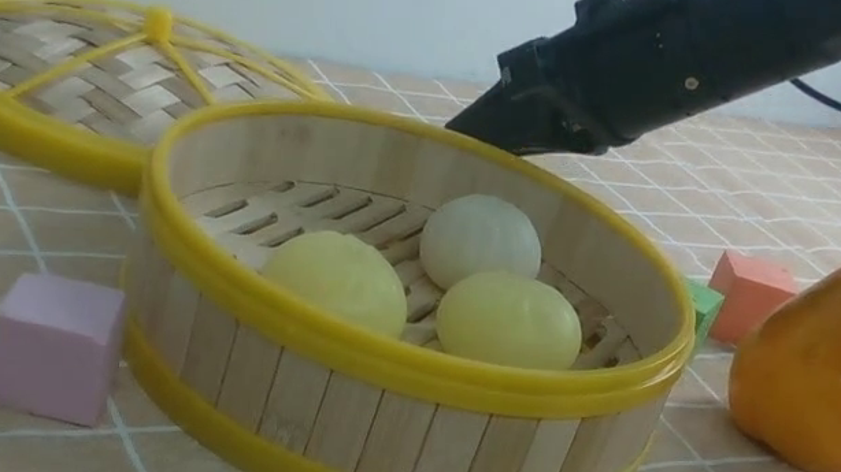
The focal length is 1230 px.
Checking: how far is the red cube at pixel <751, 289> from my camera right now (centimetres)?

61.6

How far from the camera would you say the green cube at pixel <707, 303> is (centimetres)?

58.2

